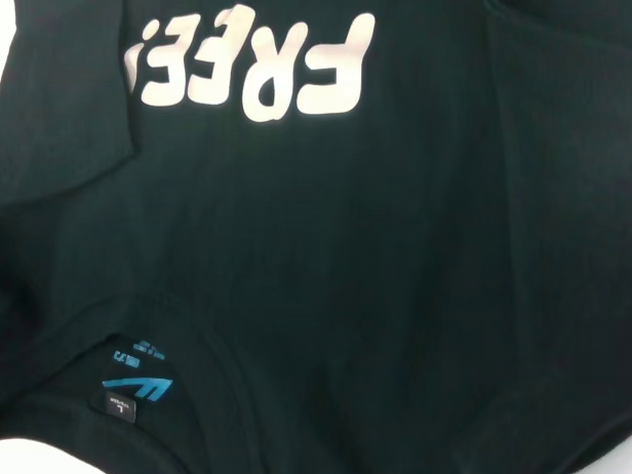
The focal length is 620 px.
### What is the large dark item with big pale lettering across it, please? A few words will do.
A T-shirt

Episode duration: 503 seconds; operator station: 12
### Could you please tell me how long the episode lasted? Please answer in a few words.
503 seconds

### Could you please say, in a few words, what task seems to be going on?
Possibly handling or folding clothing

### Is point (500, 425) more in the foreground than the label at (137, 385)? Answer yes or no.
yes

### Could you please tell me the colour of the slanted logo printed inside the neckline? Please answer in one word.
Blue

